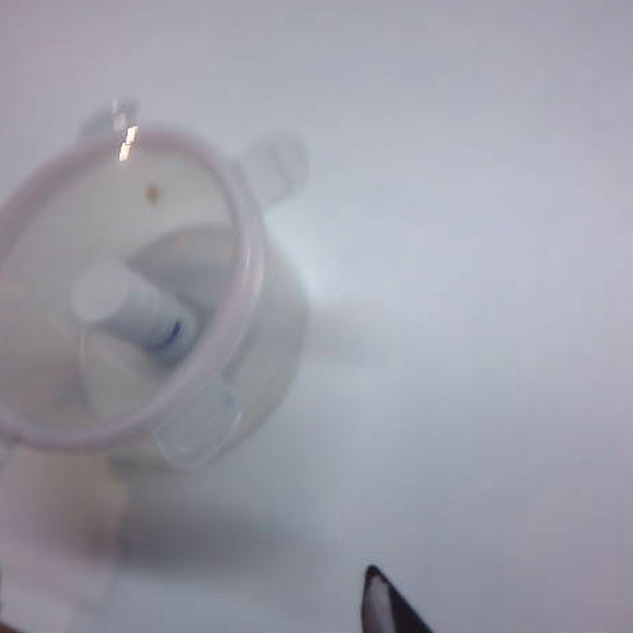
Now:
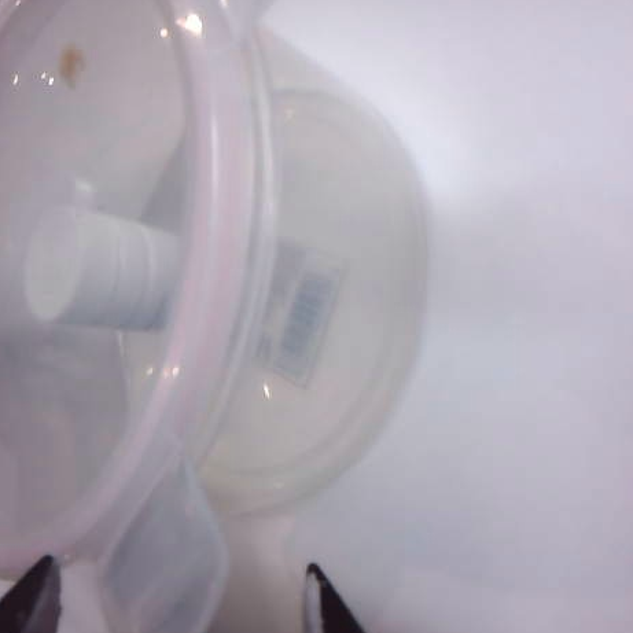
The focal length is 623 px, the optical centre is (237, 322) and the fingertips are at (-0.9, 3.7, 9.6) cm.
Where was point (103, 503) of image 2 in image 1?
[169, 396]
